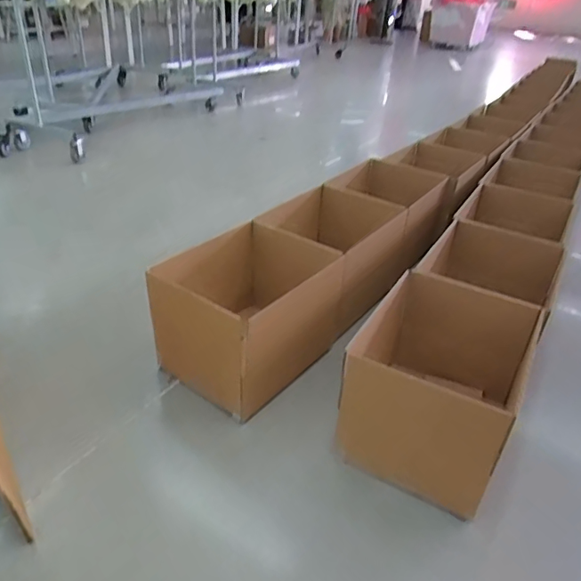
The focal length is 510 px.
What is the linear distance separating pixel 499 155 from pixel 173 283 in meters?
1.488

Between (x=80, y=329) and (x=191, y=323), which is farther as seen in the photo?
(x=80, y=329)

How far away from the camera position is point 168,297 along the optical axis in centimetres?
117.8

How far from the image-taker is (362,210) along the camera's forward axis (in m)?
1.539

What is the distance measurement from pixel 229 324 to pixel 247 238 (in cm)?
38.4

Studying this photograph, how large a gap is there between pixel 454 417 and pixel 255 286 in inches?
28.41

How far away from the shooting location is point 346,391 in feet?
3.407

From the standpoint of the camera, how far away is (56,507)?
1.024 m

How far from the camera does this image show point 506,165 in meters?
2.005

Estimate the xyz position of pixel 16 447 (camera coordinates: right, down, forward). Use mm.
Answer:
(-654, 373, 1213)

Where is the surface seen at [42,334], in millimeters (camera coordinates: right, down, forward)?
(-938, 168, 1916)

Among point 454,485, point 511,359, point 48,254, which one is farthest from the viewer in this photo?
point 48,254

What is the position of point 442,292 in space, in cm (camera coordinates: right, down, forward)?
(37.1, 0.4, 124.1)

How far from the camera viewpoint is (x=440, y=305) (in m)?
1.267

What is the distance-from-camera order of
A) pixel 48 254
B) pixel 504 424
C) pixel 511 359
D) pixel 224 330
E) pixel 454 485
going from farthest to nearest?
pixel 48 254, pixel 511 359, pixel 224 330, pixel 454 485, pixel 504 424

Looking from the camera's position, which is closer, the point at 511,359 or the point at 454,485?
the point at 454,485

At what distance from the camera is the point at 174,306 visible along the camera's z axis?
1170 mm

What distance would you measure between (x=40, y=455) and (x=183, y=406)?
35.2 cm

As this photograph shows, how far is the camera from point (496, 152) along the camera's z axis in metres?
2.028

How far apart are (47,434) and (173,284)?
1.671 feet

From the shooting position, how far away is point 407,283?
1274 millimetres

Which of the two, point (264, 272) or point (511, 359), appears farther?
point (264, 272)

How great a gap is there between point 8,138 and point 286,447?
2.028m
